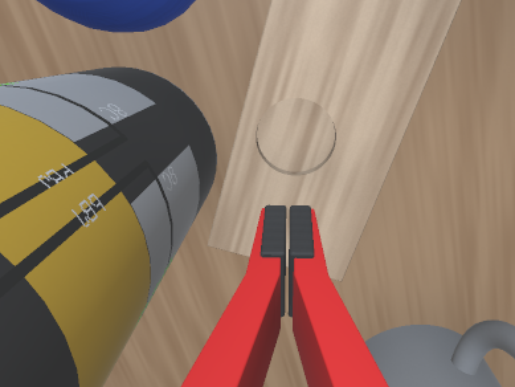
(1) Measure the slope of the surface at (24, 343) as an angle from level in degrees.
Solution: 90
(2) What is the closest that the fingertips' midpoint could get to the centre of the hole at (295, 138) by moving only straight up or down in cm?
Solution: 2.3
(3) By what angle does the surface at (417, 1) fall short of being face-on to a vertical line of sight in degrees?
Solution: 0
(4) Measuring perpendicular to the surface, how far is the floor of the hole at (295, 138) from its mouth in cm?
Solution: 0.4
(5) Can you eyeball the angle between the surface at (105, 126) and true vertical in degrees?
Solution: 0
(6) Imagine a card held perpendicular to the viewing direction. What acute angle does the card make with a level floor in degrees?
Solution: 25
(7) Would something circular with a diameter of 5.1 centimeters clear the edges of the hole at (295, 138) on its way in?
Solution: no
